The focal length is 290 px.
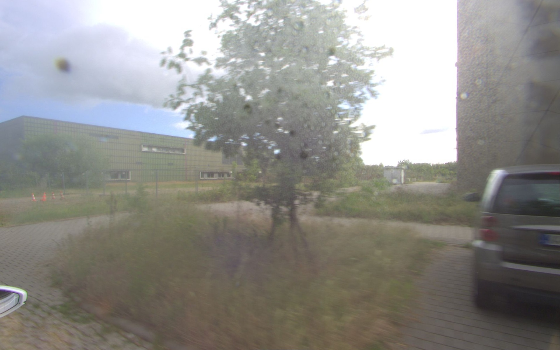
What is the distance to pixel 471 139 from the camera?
13840 millimetres

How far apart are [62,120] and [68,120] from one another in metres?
0.73

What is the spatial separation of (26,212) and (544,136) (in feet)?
74.5

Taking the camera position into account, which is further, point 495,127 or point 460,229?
point 495,127

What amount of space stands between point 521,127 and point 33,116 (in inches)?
2225

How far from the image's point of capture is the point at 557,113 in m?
12.2

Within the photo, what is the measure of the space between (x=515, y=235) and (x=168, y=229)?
580cm

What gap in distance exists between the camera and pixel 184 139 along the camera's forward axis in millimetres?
66155

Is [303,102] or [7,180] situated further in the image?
[7,180]

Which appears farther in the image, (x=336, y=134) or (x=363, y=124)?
(x=336, y=134)

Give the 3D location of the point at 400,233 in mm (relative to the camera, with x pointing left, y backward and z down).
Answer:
(-2390, -5686, 1019)

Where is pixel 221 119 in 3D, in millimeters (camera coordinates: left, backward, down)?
(813, -3954, -805)

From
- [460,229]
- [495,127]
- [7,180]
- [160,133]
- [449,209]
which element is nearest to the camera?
[460,229]

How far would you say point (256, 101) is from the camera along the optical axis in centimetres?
331

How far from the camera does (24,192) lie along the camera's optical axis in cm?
2634

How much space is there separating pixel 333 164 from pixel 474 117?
41.8ft

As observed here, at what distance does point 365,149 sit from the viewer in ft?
15.0

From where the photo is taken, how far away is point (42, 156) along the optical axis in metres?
31.7

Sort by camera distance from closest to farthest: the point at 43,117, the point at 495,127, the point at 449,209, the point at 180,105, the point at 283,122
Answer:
the point at 180,105
the point at 283,122
the point at 449,209
the point at 495,127
the point at 43,117

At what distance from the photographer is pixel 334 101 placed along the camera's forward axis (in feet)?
11.8

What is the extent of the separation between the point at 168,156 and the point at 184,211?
5958 centimetres

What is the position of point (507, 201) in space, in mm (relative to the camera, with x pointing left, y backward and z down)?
(-2389, -3019, 220)

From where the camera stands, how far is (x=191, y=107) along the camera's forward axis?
3.81 m
